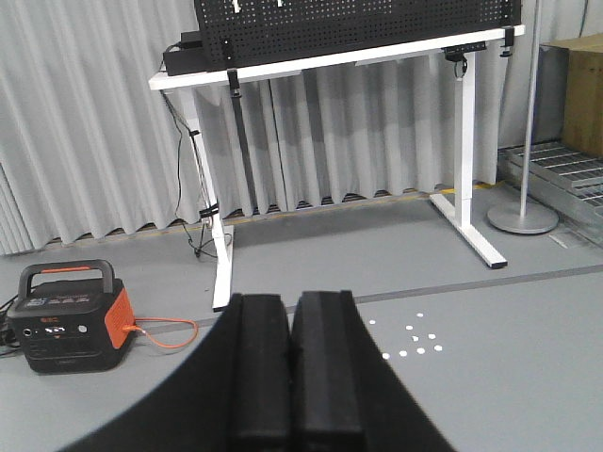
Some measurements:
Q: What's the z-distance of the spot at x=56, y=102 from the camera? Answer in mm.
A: 2119 millimeters
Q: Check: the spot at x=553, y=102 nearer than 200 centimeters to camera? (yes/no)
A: no
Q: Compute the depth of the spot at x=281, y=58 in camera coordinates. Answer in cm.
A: 143.9 centimeters
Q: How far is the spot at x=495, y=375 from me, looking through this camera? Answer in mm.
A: 1278 millimeters
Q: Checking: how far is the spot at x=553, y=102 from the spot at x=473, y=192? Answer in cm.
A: 65.7 centimeters
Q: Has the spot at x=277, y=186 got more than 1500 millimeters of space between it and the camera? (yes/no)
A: yes
